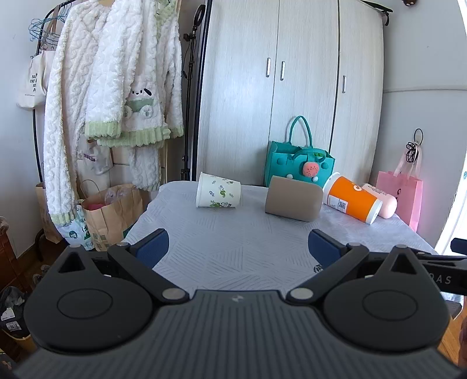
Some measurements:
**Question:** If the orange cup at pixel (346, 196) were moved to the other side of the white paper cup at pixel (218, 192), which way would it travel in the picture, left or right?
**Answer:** left

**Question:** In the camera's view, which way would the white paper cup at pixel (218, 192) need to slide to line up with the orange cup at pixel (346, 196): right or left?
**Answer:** right

